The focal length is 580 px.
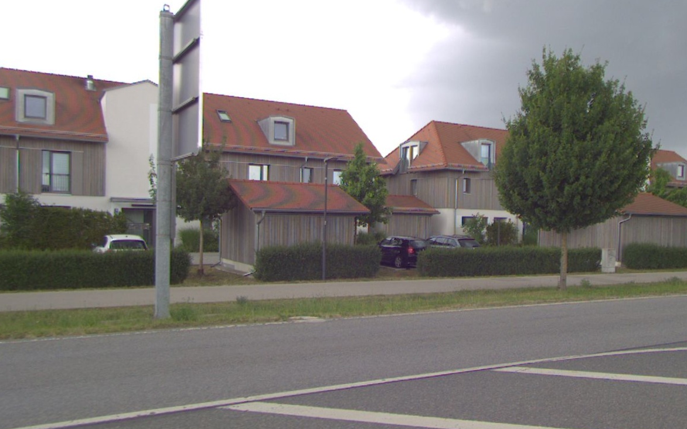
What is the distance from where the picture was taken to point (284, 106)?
41.8 m

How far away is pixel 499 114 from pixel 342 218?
24.4 ft

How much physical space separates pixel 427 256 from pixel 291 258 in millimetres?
6067

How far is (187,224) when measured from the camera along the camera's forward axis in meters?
32.0

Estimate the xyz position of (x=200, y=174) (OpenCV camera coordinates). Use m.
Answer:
(-5.42, -1.43, 22.16)

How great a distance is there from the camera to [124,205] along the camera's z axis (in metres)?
34.4

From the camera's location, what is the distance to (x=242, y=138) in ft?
118

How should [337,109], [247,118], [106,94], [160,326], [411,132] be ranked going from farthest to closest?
1. [411,132]
2. [337,109]
3. [247,118]
4. [106,94]
5. [160,326]

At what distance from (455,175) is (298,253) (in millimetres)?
26052

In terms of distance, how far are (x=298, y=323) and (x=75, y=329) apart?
313 centimetres

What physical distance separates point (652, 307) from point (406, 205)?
31049 mm

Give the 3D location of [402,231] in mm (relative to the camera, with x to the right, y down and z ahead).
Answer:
(4328, 1184, 42040)

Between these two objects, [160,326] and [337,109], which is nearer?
[160,326]

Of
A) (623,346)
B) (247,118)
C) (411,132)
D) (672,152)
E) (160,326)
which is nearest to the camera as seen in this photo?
(623,346)

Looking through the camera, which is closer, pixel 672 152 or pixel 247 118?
pixel 247 118

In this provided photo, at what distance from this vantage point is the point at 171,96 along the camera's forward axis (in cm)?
1185

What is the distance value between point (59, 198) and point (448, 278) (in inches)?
864

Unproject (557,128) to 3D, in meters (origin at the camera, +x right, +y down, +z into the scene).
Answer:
(6.64, -2.56, 17.84)

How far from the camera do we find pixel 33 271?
16.8m

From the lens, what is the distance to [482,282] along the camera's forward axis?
19511 millimetres

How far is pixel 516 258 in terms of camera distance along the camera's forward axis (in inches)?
1012

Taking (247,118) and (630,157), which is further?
(247,118)

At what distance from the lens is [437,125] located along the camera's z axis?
48193mm
